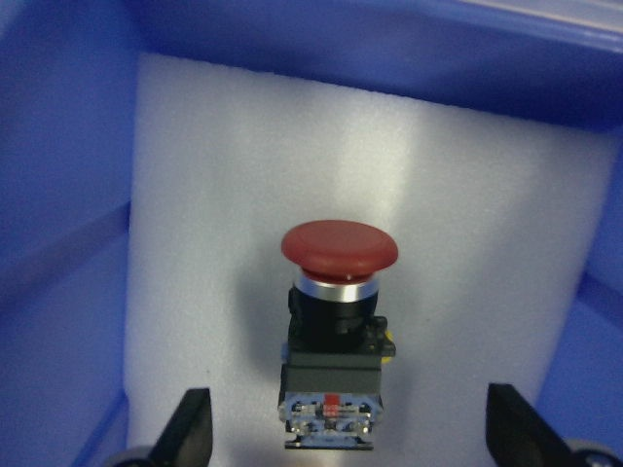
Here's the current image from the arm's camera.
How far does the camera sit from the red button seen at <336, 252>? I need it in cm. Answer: It's about 14.7 centimeters away.
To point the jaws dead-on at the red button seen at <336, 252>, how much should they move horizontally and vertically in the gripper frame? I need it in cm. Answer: That's 0.4 centimeters left and 5.3 centimeters up.
